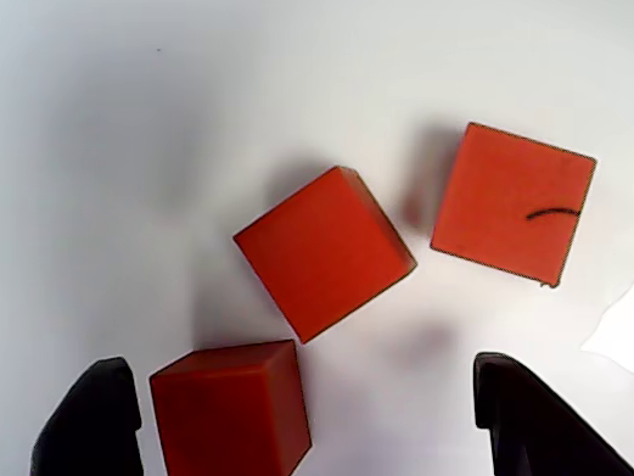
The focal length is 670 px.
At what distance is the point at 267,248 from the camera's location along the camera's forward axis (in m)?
0.115

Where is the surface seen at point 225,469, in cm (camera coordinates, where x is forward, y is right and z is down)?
(11.0, -1.7, 4.0)

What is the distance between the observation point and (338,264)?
11.3 centimetres

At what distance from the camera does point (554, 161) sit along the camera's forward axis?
10.3cm

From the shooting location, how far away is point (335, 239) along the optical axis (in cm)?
11.3

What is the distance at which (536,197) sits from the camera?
10.3 cm

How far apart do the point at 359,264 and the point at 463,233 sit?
1.8 cm

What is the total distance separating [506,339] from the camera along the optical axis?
12.3 centimetres

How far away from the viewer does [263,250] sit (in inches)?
4.53

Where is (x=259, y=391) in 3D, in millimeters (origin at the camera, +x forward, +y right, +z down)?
(110, -10, 26)

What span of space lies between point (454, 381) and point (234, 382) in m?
0.044

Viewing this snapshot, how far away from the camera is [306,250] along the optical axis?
0.373 feet

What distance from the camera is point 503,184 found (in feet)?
0.344

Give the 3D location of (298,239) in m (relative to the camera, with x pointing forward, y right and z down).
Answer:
(0.114, -0.003, 0.000)
